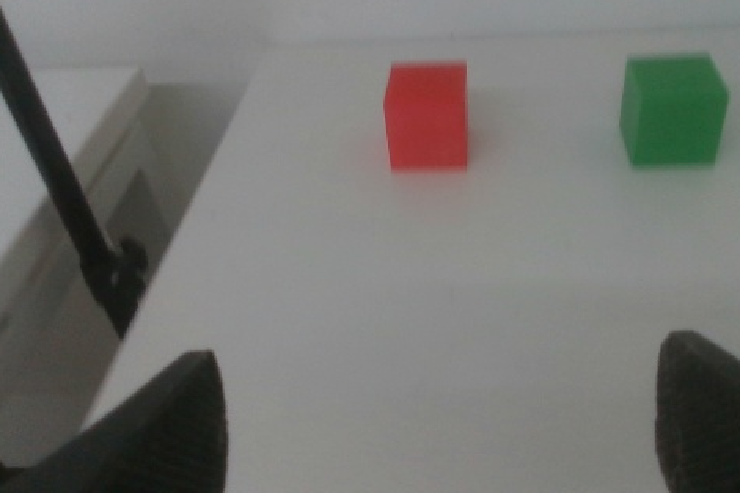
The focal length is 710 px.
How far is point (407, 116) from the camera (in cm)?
43.0
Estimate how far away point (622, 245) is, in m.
0.397
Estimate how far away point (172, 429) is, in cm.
9.6
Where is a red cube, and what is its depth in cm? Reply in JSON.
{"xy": [424, 115], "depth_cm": 42.8}
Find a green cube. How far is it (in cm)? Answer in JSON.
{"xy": [674, 110], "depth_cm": 41.9}
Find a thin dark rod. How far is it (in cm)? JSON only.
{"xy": [40, 140], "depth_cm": 42.0}
